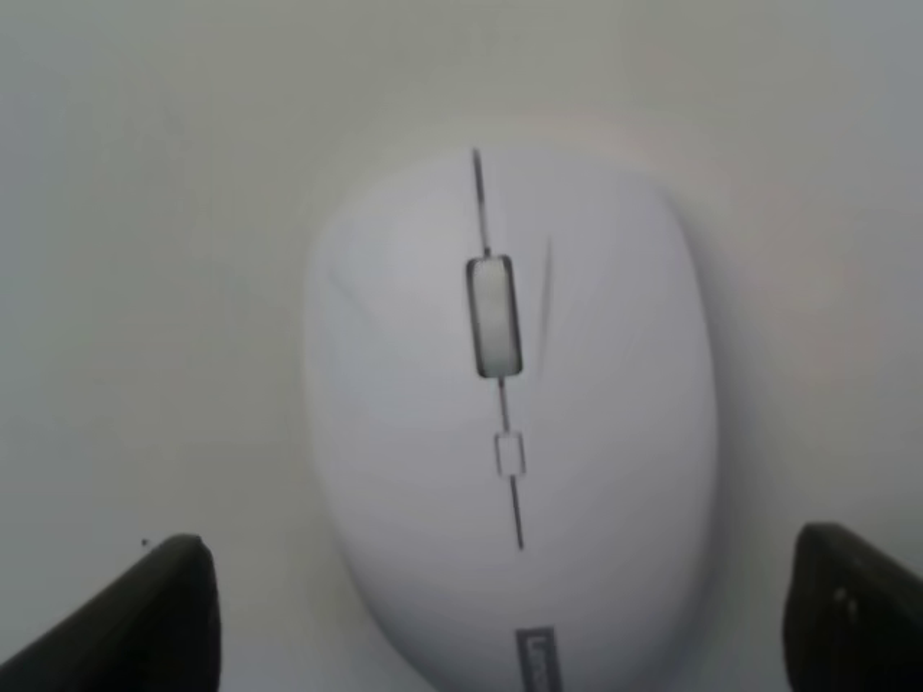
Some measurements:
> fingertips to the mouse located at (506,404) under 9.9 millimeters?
No.
